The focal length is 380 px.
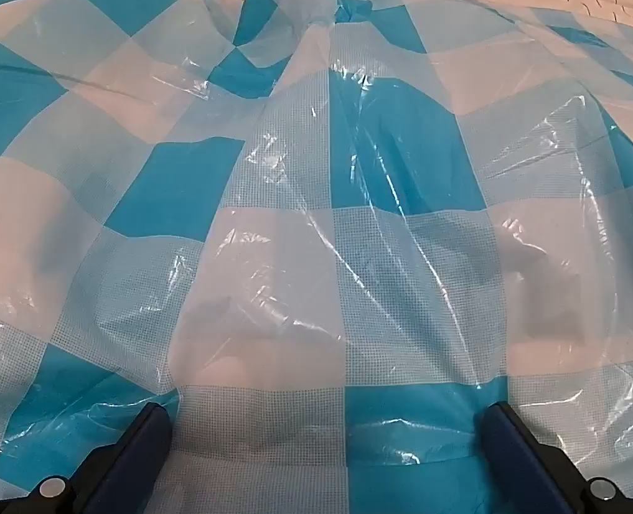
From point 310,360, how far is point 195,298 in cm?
3.8

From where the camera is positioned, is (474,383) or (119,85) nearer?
(474,383)

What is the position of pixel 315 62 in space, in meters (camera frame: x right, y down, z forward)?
(-0.001, -0.073, 0.131)

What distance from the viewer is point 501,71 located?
0.14m

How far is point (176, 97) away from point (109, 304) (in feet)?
0.41

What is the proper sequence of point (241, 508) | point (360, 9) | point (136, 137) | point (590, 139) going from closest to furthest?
point (241, 508)
point (590, 139)
point (136, 137)
point (360, 9)

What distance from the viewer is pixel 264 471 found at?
0.09 m

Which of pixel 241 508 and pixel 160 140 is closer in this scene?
pixel 241 508

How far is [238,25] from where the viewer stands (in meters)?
0.27

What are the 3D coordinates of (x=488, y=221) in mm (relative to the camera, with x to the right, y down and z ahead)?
(48, -11, 100)

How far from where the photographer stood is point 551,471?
62 mm

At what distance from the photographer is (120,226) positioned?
13.3 cm

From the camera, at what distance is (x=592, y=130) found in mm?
104

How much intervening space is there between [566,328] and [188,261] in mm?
117

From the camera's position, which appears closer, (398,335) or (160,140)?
(398,335)

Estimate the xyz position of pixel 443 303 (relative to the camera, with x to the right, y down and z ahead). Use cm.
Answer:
(3.5, 1.2, 10.0)

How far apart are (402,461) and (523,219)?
0.243 ft

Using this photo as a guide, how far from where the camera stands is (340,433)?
9.4cm

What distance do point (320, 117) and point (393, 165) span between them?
0.03 m

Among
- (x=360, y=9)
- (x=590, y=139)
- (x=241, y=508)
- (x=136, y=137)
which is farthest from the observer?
(x=360, y=9)

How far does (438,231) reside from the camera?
0.10 metres

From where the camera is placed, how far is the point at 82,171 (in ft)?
0.43

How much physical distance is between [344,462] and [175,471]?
48 millimetres
